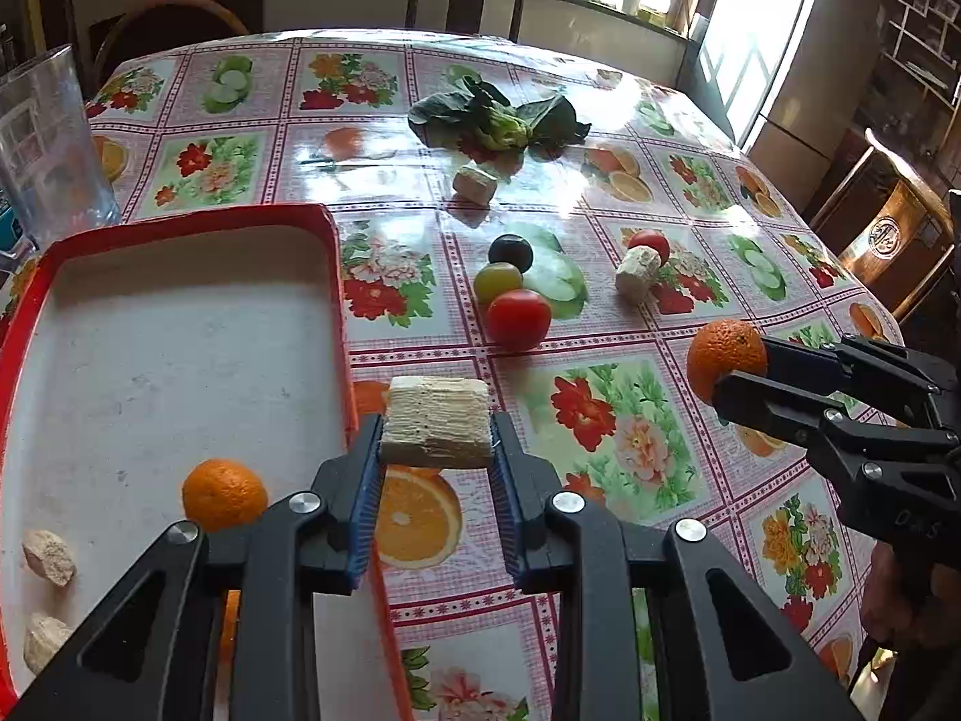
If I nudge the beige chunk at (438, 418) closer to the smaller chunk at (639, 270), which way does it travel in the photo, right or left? Right.
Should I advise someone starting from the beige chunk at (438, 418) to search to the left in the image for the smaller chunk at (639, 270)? No.
